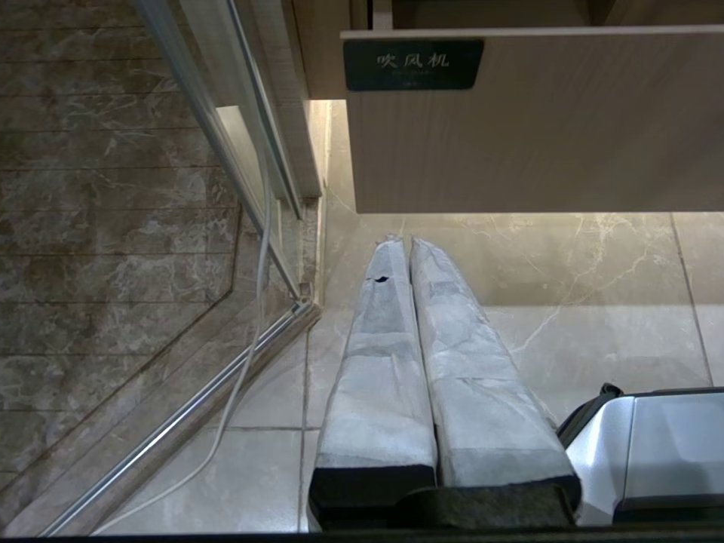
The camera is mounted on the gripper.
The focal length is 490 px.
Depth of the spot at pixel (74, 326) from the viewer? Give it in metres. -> 0.645 metres
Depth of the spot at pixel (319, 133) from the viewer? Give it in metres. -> 0.661 metres
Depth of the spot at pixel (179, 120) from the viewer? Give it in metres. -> 0.773 metres
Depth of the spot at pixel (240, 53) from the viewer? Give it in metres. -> 0.401 metres
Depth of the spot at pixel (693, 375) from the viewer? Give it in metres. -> 0.636 metres
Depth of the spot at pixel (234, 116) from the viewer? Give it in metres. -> 0.371 metres
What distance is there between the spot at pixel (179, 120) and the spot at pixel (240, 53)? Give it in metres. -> 0.422 metres
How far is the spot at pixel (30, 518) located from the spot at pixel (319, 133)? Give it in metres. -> 0.590 metres
